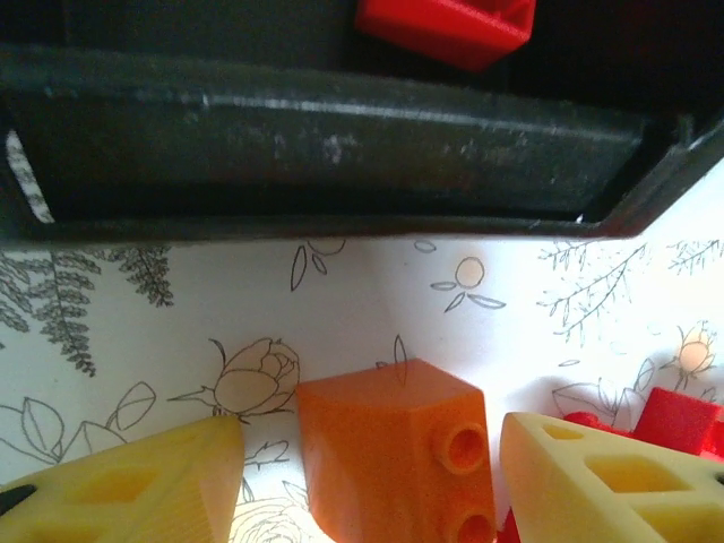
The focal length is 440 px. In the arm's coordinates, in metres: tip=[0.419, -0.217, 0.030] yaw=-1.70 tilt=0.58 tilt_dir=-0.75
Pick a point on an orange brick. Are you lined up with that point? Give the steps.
Orange brick: at (389, 453)
Spot straight below the gripper: (374, 433)
Error right in the image ≈ -0.004 m
Error up in the image ≈ 0.002 m
Image right, in the arm's axes = (cos(yaw), sin(yaw)) = (cos(-1.70), sin(-1.70)) = (-0.129, -0.992)
Image up, in the arm's axes = (-sin(yaw), cos(yaw)) = (0.992, -0.129)
Move = error right × image right + error up × image up = -0.004 × (-0.129, -0.992) + 0.002 × (0.992, -0.129) = (0.003, 0.004) m
New position = tip + move = (0.419, -0.217) + (0.003, 0.004) = (0.422, -0.213) m
Length of the move = √(0.003² + 0.004²) = 0.005 m
Lined up (within 0.02 m)? 0.005 < 0.02, so yes
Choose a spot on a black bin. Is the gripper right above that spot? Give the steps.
Black bin: at (339, 136)
Spot straight below the gripper: (374, 433)
Error right in the image ≈ -0.017 m
Error up in the image ≈ 0.051 m
Image right, in the arm's axes = (cos(yaw), sin(yaw)) = (cos(-1.70), sin(-1.70)) = (-0.129, -0.992)
Image up, in the arm's axes = (-sin(yaw), cos(yaw)) = (0.992, -0.129)
Move = error right × image right + error up × image up = -0.017 × (-0.129, -0.992) + 0.051 × (0.992, -0.129) = (0.053, 0.010) m
New position = tip + move = (0.419, -0.217) + (0.053, 0.010) = (0.472, -0.207) m
Length of the move = √(0.053² + 0.010²) = 0.054 m
Lined up (within 0.02 m)? 0.054 ≥ 0.02, so no
